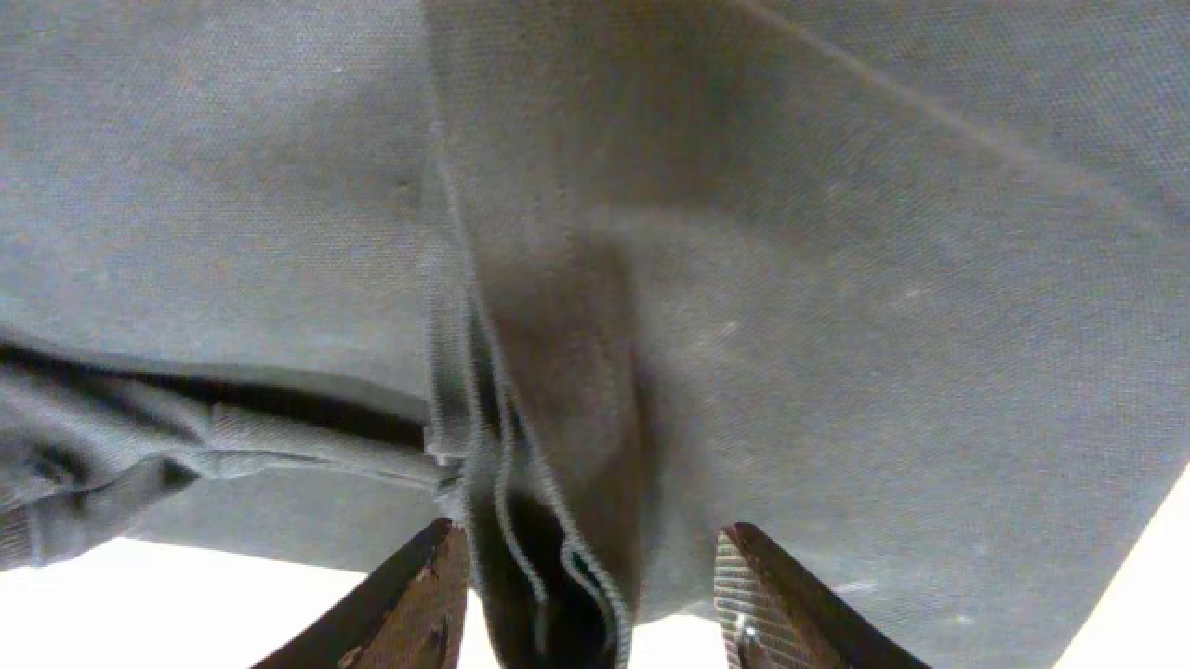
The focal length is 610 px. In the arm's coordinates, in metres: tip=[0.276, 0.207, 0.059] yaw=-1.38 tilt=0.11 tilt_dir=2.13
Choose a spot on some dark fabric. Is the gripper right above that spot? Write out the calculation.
Dark fabric: pixel (778, 231)
Going straight down, the gripper lands at: (613, 384)
Offset right in the picture ≈ 0.033 m
Offset up in the picture ≈ 0.036 m
Picture right, in the arm's axes = (cos(yaw), sin(yaw)) = (cos(-1.38), sin(-1.38)) = (0.190, -0.982)
Picture up, in the arm's axes = (-sin(yaw), cos(yaw)) = (0.982, 0.190)
Move = offset right * picture right + offset up * picture up = 0.033 * (0.190, -0.982) + 0.036 * (0.982, 0.190) = (0.042, -0.026) m
Goal = tip + move = (0.276, 0.207) + (0.042, -0.026) = (0.318, 0.181) m
Length of the move = sqrt(0.042^2 + (-0.026)^2) = 0.049 m
Lined up (within 0.02 m)? 0.049 >= 0.02, so no
